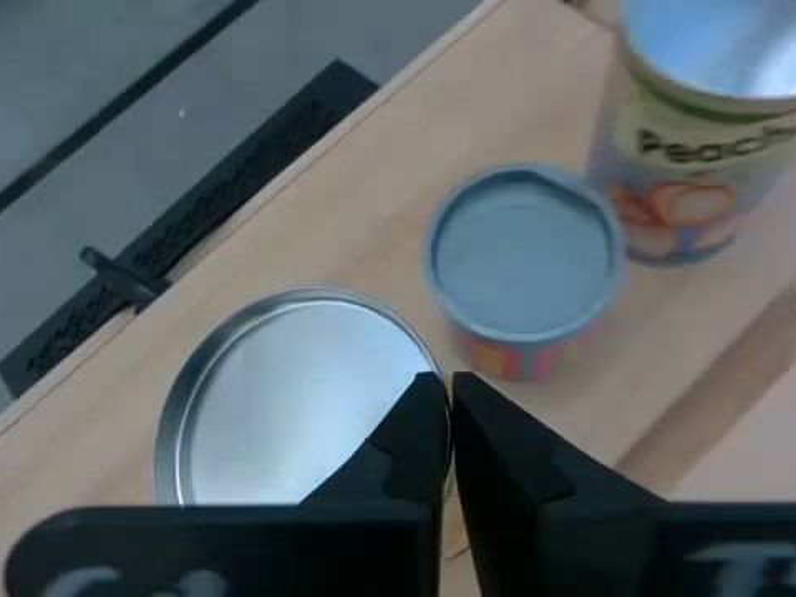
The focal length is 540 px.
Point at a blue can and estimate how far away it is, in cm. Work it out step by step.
Pixel: (524, 267)
Endpoints: (456, 325), (592, 189)
Apparent span = √((592 - 456)² + (325 - 189)²) = 192 px
True span ≈ 6.5 cm
Depth = focal length × true span / apparent span = 540 × 6.5 / 192 = 18.3 cm
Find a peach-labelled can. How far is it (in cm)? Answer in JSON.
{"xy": [733, 116], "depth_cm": 14.1}
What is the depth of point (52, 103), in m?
1.627
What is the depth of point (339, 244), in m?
0.254
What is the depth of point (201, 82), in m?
1.539
